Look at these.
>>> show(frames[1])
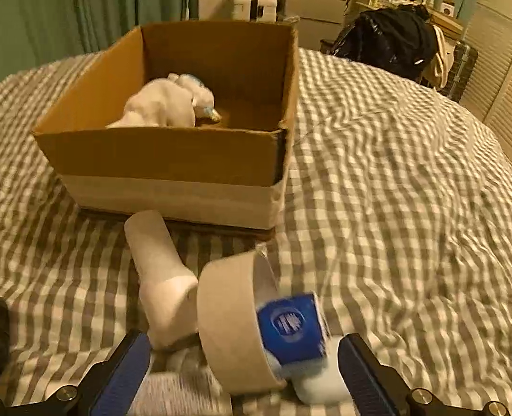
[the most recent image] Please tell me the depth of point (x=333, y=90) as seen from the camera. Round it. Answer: About 42 cm.
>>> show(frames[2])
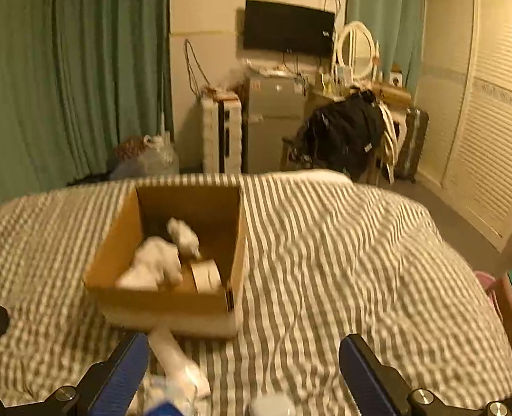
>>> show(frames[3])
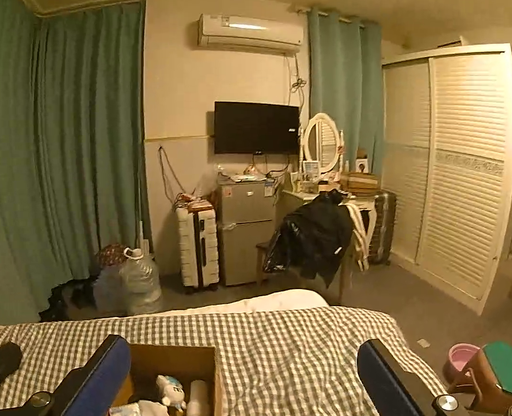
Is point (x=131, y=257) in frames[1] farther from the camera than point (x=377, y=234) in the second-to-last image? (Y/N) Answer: N.
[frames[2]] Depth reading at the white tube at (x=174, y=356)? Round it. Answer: About 30 cm.
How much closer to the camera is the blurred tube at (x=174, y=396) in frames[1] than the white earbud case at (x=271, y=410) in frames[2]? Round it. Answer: 12 cm.
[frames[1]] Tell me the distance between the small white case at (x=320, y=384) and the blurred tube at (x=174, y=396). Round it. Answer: About 8 cm.
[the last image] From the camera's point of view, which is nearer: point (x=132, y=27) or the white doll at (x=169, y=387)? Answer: The white doll at (x=169, y=387).
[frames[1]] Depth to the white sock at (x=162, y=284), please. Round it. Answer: About 17 cm.
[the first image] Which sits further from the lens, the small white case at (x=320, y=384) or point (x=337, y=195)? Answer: Point (x=337, y=195).
